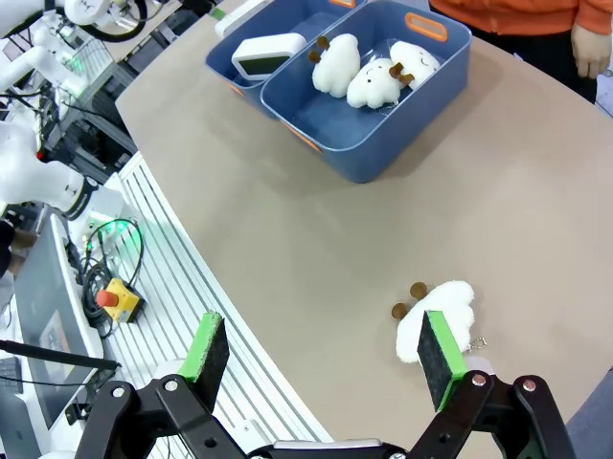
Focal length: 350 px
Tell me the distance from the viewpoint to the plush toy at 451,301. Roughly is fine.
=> 34 cm
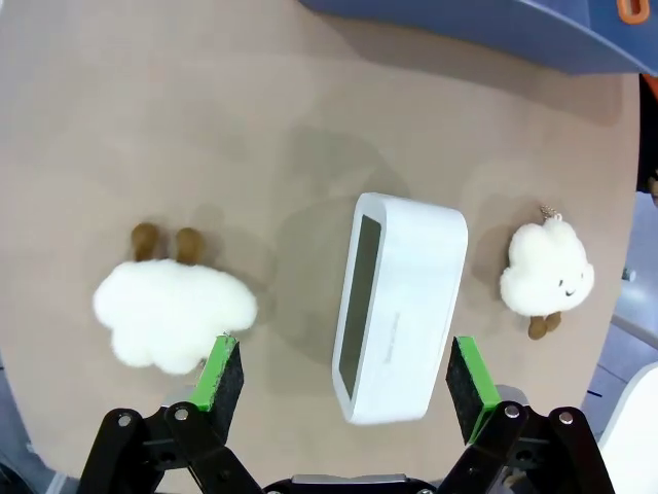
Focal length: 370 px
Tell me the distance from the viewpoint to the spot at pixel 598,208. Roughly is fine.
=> 28 cm
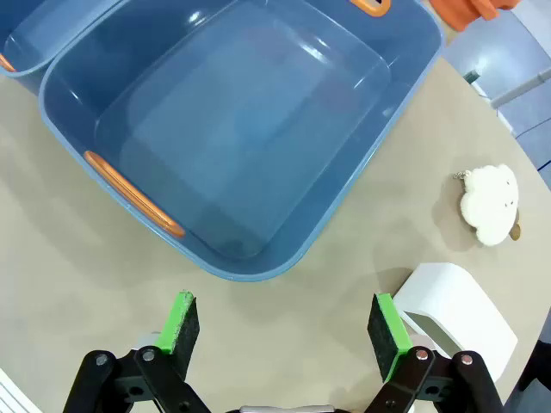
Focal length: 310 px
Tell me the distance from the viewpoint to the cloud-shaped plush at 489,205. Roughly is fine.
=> 26 cm
